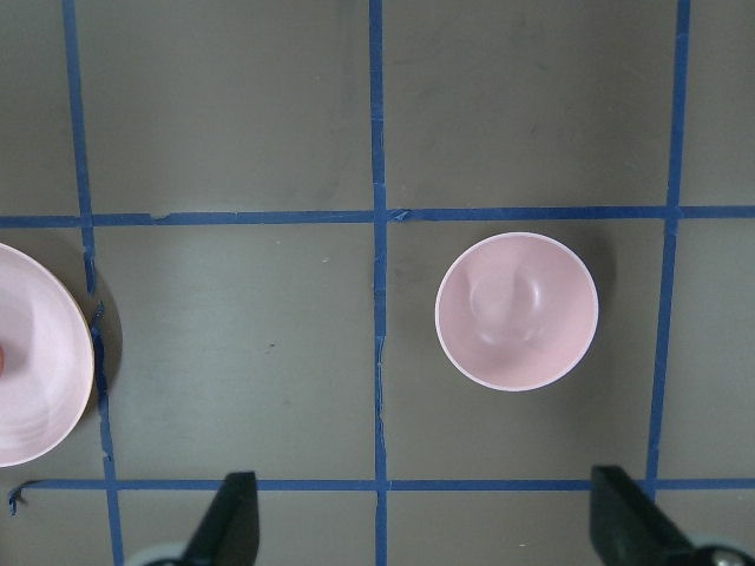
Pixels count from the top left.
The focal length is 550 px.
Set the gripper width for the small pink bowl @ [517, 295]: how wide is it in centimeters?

roughly 11.7 cm

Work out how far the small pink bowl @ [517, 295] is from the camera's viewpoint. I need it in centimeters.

roughly 44.8 cm

